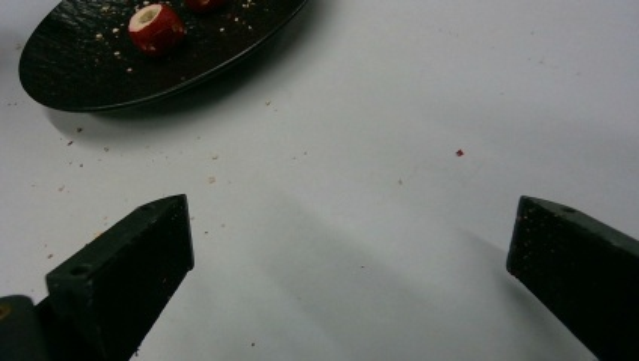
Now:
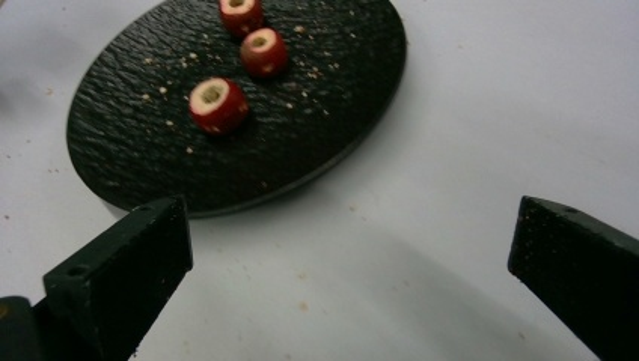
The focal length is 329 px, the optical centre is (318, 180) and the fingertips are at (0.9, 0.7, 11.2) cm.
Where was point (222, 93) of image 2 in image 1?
[156, 13]
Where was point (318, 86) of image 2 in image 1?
[249, 12]
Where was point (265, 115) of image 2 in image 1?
[200, 38]
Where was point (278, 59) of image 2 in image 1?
out of view
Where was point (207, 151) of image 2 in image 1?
[144, 69]
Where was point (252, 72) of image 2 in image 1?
[194, 8]
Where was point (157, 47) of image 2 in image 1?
out of view
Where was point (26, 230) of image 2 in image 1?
out of view
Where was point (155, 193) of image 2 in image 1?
[91, 97]
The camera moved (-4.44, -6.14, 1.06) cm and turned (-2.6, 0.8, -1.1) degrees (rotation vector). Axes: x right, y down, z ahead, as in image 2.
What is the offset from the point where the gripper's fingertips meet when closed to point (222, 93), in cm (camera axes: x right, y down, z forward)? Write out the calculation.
Same point in image 1: (156, 13)
Lens distortion: small
Without the rotation = (156, 13) rotated by (2.6, -0.8, 1.1) degrees = (150, -11)
Parallax in y = -11 − 93 = -104 px
Pixels from centre = -11 − 180 = -191 px
Depth = (focal length × move down − pixels from centre × move ahead) / parallax = (329 × (-6.14) − (-191) × 1.06) / (-104) = (-2020.06 − (-202.46)) / (-104) = -1817.6 / (-104) = 17.5 cm
Right of the camera = (x − centre x) × depth / focal length = (222 − 318) × 17.5 / 329 = -5.1 cm
Down from the camera = (y − centre y) × depth / focal length = (93 − 180) × 17.5 / 329 = -4.6 cm
From the fingertips = (right, down, depth) − fingertips = (-5.1, -4.6, 17.5) − (0.9, 0.7, 11.2) = (-6.0, -5.3, 6.3) cm
Would the fingertips close on that exact spot? no
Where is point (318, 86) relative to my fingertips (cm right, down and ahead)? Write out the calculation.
Same point in image 1: (249, 12)
Lens distortion: small
Without the rotation = (249, 12) rotated by (2.6, -0.8, 1.1) degrees = (246, -9)
Parallax in y = -9 − 86 = -95 px
Pixels from centre = -9 − 180 = -189 px
Depth = (focal length × move down − pixels from centre × move ahead) / parallax = (329 × (-6.14) − (-189) × 1.06) / (-95) = (-2020.06 − (-200.34)) / (-95) = -1819.72 / (-95) = 19.2 cm
Right of the camera = (x − centre x) × depth / focal length = (318 − 318) × 19.2 / 329 = 0.0 cm
Down from the camera = (y − centre y) × depth / focal length = (86 − 180) × 19.2 / 329 = -5.5 cm
From the fingertips = (right, down, depth) − fingertips = (0.0, -5.5, 19.2) − (0.9, 0.7, 11.2) = (-0.9, -6.2, 8.0) cm
Would the fingertips close on that exact spot? no
